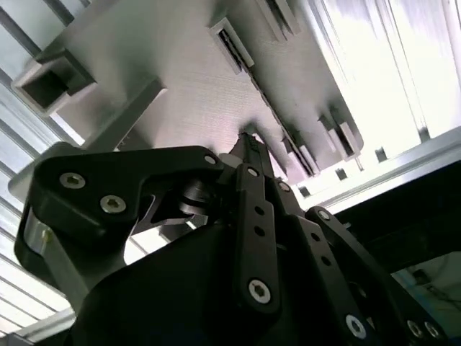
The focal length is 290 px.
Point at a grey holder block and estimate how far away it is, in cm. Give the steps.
Position in the image: (53, 81)
Edges: (28, 105), (77, 62)
Size in the image = sqrt((77 - 28)^2 + (105 - 62)^2) = 65 px
True size: about 4.8 cm
Distance = focal length * true size / size in the image = 290 * 4.8 / 65 = 21.4 cm
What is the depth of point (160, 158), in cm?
10.2
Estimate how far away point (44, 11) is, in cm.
20.6
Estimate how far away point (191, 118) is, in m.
0.242
